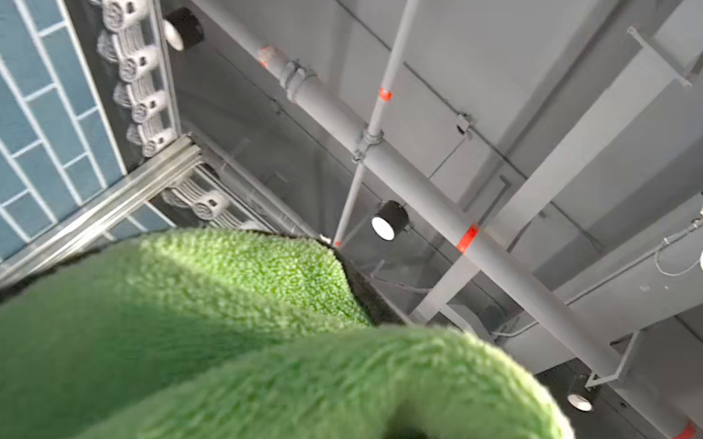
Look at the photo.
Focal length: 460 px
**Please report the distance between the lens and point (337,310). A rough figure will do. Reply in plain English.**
The range from the camera to point (337,310) is 81 millimetres.

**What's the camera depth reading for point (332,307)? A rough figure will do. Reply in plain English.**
In camera coordinates, point (332,307) has a depth of 81 millimetres.

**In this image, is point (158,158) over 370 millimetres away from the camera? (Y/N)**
Y

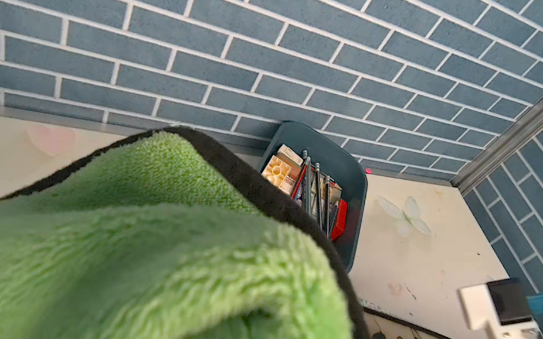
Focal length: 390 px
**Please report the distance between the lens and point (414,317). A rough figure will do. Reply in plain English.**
The range from the camera to point (414,317) is 597 millimetres.

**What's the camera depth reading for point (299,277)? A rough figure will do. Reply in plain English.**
In camera coordinates, point (299,277) has a depth of 61 millimetres.

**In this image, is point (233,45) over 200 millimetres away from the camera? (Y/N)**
Y

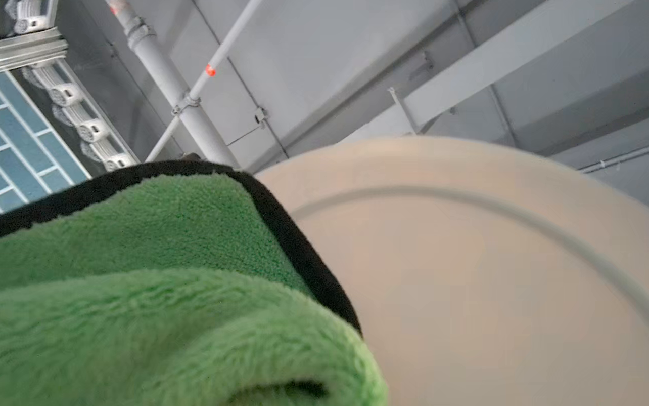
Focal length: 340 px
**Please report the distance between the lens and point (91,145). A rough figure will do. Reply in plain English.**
The range from the camera to point (91,145) is 687 millimetres.

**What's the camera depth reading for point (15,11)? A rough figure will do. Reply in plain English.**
In camera coordinates, point (15,11) has a depth of 592 millimetres.

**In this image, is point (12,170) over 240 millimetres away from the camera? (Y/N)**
Y

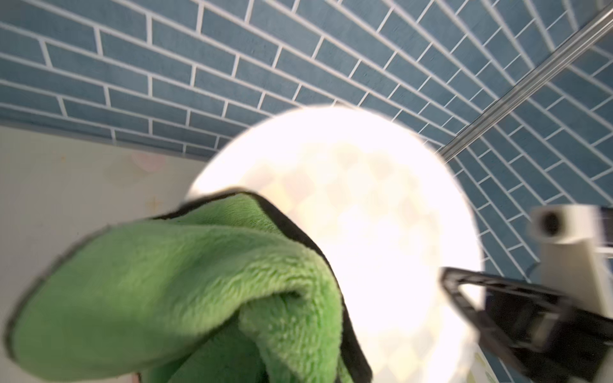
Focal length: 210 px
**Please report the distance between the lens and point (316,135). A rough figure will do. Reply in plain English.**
The range from the camera to point (316,135) is 142 millimetres.

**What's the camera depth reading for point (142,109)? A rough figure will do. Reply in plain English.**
In camera coordinates, point (142,109) has a depth of 390 millimetres.

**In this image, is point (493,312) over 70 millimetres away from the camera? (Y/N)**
Y

